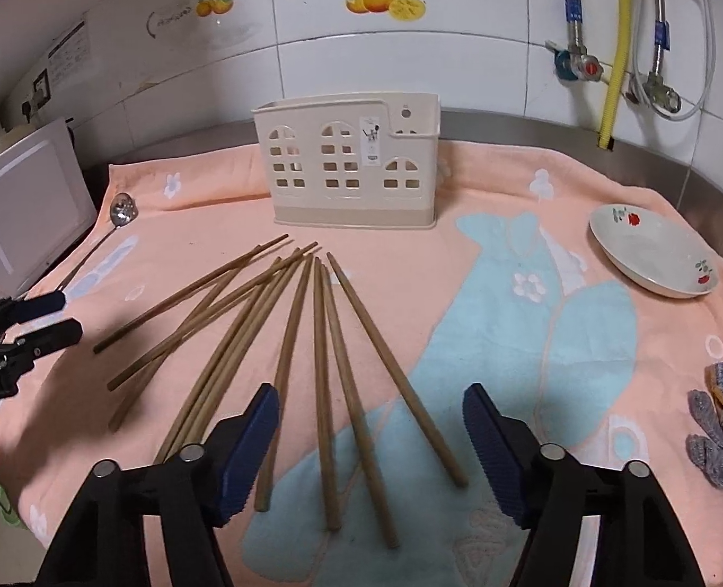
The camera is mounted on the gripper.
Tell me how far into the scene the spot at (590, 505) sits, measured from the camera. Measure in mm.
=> about 53 mm
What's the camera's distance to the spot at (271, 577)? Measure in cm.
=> about 11.3 cm
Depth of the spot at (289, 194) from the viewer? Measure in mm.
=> about 354 mm
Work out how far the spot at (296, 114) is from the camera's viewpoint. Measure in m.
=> about 0.285 m
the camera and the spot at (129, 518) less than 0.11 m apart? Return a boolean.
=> true
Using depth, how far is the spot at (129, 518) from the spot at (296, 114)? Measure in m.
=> about 0.330 m
